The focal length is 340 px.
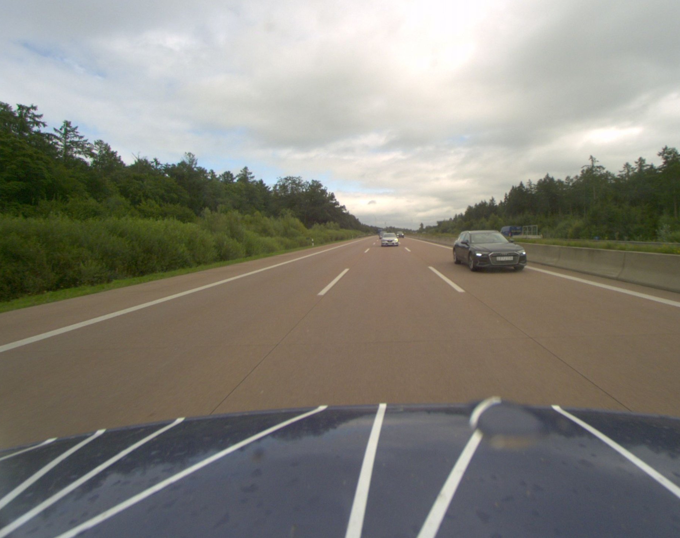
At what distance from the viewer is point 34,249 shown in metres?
13.8

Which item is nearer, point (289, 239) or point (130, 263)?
point (130, 263)

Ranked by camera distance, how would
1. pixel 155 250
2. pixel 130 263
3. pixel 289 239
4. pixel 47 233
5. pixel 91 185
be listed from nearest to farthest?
pixel 47 233 < pixel 130 263 < pixel 155 250 < pixel 289 239 < pixel 91 185

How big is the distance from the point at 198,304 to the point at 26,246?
9.25 m

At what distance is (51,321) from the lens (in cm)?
815

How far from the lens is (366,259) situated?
20406mm

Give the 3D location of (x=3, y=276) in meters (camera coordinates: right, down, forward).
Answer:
(-10.68, 0.15, 12.56)

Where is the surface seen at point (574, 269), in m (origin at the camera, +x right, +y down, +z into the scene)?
(8.05, 0.04, 10.61)

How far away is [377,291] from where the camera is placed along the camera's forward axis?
9.41 meters

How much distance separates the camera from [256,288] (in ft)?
36.5

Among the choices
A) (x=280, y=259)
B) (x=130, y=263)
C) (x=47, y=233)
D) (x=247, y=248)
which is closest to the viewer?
(x=47, y=233)

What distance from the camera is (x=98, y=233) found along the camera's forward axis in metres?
16.7

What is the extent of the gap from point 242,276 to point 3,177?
70.7m

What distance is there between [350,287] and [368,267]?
5715 mm

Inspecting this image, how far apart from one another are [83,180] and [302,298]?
3513 inches

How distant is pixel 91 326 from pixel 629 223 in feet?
249

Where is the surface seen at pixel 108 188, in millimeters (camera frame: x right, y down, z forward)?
(-50950, -18377, 81985)

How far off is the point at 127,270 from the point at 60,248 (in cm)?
290

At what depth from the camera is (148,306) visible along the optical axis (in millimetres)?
9093

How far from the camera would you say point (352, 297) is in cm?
892

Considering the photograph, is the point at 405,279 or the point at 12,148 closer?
the point at 405,279

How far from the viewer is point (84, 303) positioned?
10271 mm

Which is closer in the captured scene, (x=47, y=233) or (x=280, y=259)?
(x=47, y=233)
